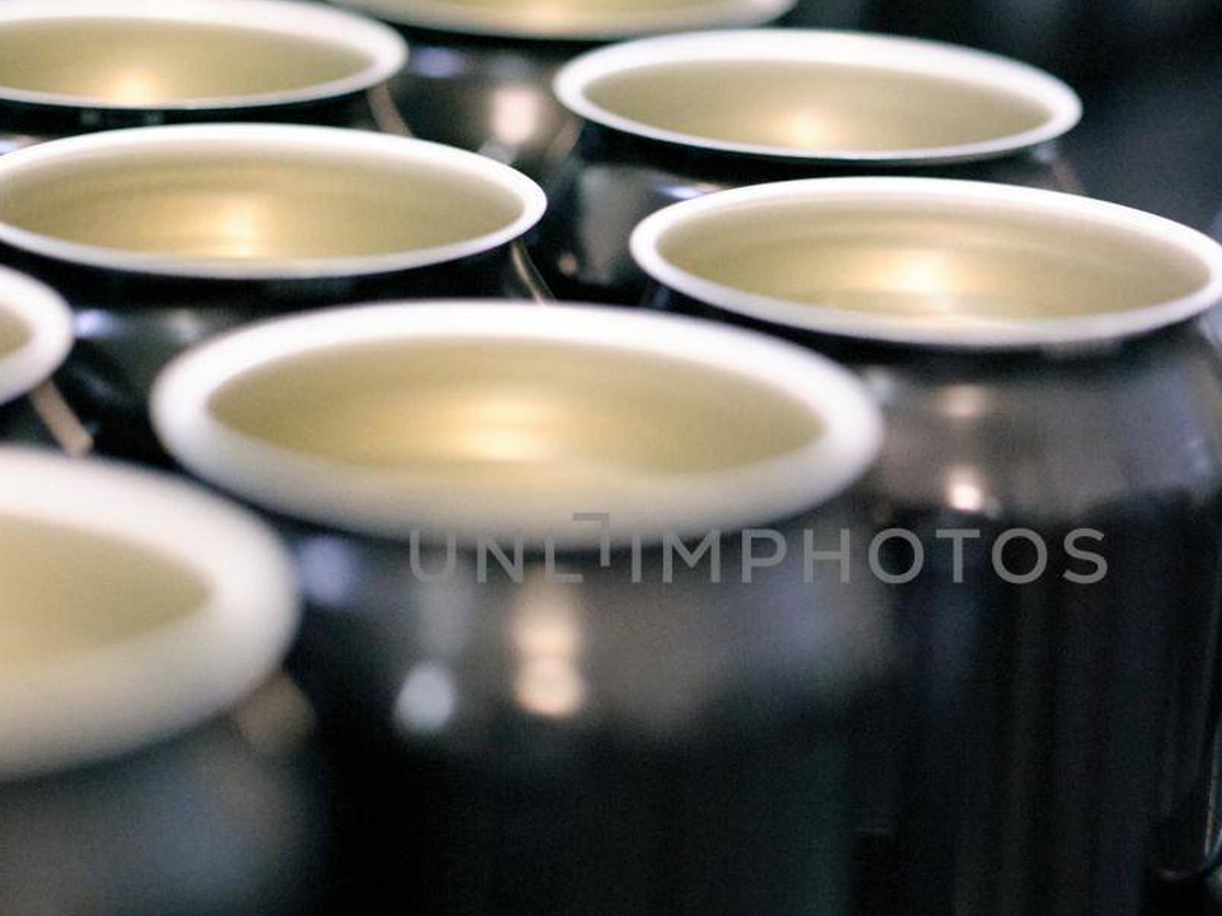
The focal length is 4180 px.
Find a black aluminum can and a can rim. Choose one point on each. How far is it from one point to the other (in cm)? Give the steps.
Black aluminum can: at (582, 821), depth: about 34.9 cm
Can rim: at (514, 500), depth: about 36.0 cm
Offset in the image plane: about 2.8 cm
Depth offset = 36.0 - 34.9 = 1.1 cm
Straight-line distance = sqrt(offset in the image plane^2 + depth offset^2) = sqrt(2.8^2 + 1.1^2) = 3.0 cm
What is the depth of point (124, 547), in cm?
35.2
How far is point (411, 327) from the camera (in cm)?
40.0
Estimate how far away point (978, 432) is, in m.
0.399
